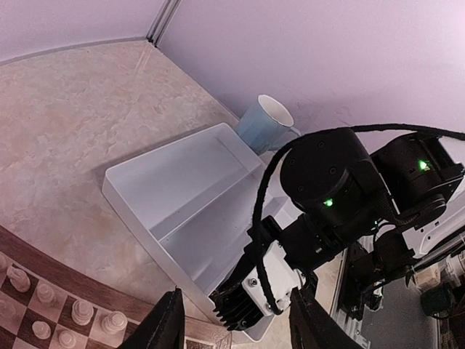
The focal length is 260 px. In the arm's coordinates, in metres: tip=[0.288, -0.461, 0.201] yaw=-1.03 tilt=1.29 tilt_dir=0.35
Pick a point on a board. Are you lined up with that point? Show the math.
Board: at (71, 286)
Where the gripper would land, going straight down: (135, 340)
Offset right in the picture ≈ -0.074 m
Offset up in the picture ≈ 0.032 m
Picture right, in the arm's axes = (cos(yaw), sin(yaw)) = (cos(-1.03), sin(-1.03)) = (0.515, -0.857)
Picture up, in the arm's axes = (-sin(yaw), cos(yaw)) = (0.857, 0.515)
Move = offset right × picture right + offset up × picture up = -0.074 × (0.515, -0.857) + 0.032 × (0.857, 0.515) = (-0.011, 0.080) m
Goal = tip + move = (0.288, -0.461) + (-0.011, 0.080) = (0.277, -0.381) m
Distance to move = √((-0.011)² + 0.080²) = 0.081 m
Lined up (within 0.02 m)? 0.081 ≥ 0.02, so no
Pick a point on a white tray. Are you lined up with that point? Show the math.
White tray: at (183, 195)
Where the gripper would land, going straight down: (135, 340)
Offset right in the picture ≈ 0.032 m
Offset up in the picture ≈ 0.205 m
Picture right, in the arm's axes = (cos(yaw), sin(yaw)) = (cos(-1.03), sin(-1.03)) = (0.515, -0.857)
Picture up, in the arm's axes = (-sin(yaw), cos(yaw)) = (0.857, 0.515)
Move = offset right × picture right + offset up × picture up = 0.032 × (0.515, -0.857) + 0.205 × (0.857, 0.515) = (0.192, 0.078) m
Goal = tip + move = (0.288, -0.461) + (0.192, 0.078) = (0.480, -0.383) m
Distance to move = √(0.192² + 0.078²) = 0.207 m
Lined up (within 0.02 m)? 0.207 ≥ 0.02, so no
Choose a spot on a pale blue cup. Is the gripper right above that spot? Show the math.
Pale blue cup: at (262, 127)
Where the gripper would land, going straight down: (135, 340)
Offset right in the picture ≈ 0.126 m
Offset up in the picture ≈ 0.338 m
Picture right, in the arm's axes = (cos(yaw), sin(yaw)) = (cos(-1.03), sin(-1.03)) = (0.515, -0.857)
Picture up, in the arm's axes = (-sin(yaw), cos(yaw)) = (0.857, 0.515)
Move = offset right × picture right + offset up × picture up = 0.126 × (0.515, -0.857) + 0.338 × (0.857, 0.515) = (0.355, 0.066) m
Goal = tip + move = (0.288, -0.461) + (0.355, 0.066) = (0.643, -0.395) m
Distance to move = √(0.355² + 0.066²) = 0.361 m
Lined up (within 0.02 m)? 0.361 ≥ 0.02, so no
